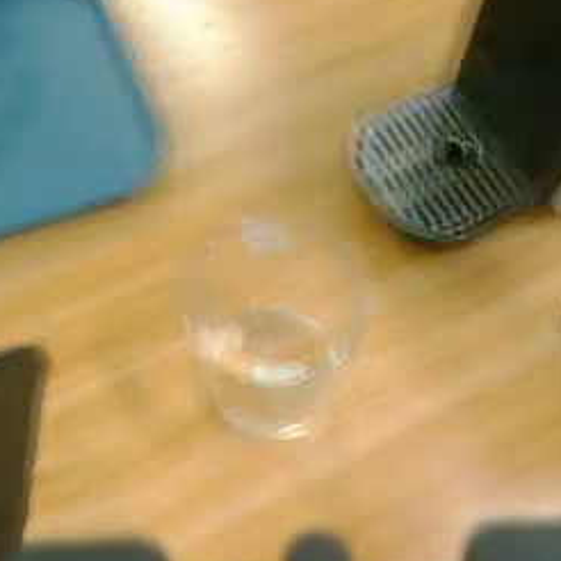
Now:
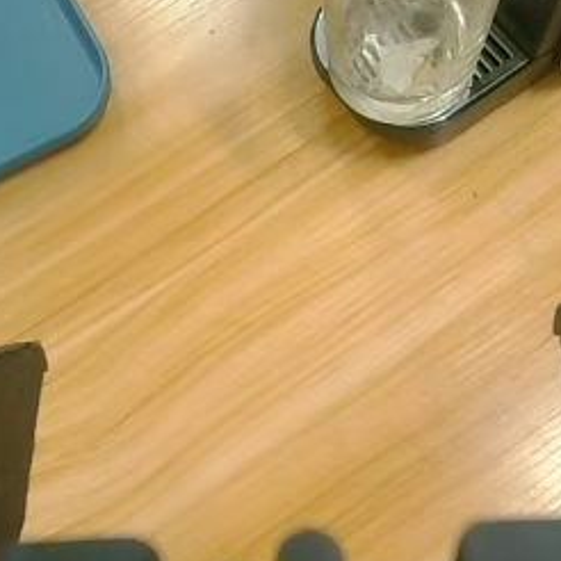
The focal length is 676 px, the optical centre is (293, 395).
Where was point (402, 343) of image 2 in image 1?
[402, 421]
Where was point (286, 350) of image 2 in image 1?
[297, 415]
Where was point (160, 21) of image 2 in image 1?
[213, 106]
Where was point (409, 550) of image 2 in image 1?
out of view
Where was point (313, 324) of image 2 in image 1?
[324, 395]
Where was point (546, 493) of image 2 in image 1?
out of view
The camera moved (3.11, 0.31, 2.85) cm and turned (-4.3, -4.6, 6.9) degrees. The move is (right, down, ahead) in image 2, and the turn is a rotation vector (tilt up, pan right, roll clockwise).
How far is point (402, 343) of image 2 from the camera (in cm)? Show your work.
In image 1: (402, 421)
Lens distortion: small
Without the rotation = (402, 421) rotated by (4.3, 4.6, -6.9) degrees = (458, 354)
Shift in x = 458 - 402 = 56 px
Pixels from centre = 458 - 293 = 165 px
Depth = (focal length * move right - pixels from centre * move ahead) / shift = (676 * 3.11 - 165 * 2.85) / 56 = (2102.36 - 470.25) / 56 = 1632.11 / 56 = 29.1 cm
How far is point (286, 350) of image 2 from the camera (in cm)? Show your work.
In image 1: (297, 415)
Lens distortion: small
Without the rotation = (297, 415) rotated by (4.3, 4.6, -6.9) degrees = (351, 360)
Shift in x = 351 - 286 = 65 px
Pixels from centre = 351 - 293 = 58 px
Depth = (focal length * move right - pixels from centre * move ahead) / shift = (676 * 3.11 - 58 * 2.85) / 65 = (2102.36 - 165.3) / 65 = 1937.06 / 65 = 29.8 cm
